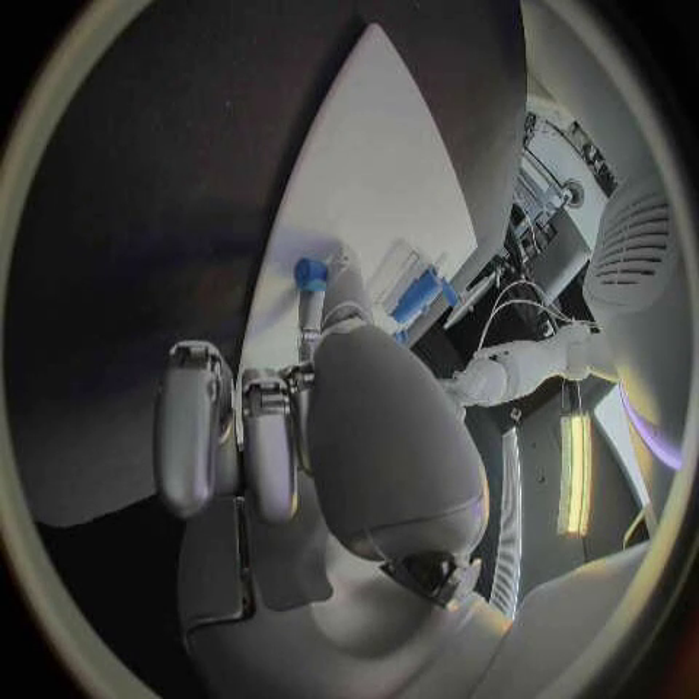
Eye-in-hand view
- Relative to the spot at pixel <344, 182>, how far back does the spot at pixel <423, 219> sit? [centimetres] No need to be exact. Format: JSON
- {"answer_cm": 6}
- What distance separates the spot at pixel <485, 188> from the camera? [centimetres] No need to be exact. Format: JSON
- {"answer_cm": 17}
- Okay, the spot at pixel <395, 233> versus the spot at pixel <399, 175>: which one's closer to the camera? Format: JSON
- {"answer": "spot at pixel <399, 175>"}
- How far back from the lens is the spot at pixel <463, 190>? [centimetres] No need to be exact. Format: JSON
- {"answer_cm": 14}
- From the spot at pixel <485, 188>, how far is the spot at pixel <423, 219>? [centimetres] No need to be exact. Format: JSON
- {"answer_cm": 12}
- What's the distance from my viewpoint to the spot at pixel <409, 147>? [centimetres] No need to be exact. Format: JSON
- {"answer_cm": 8}
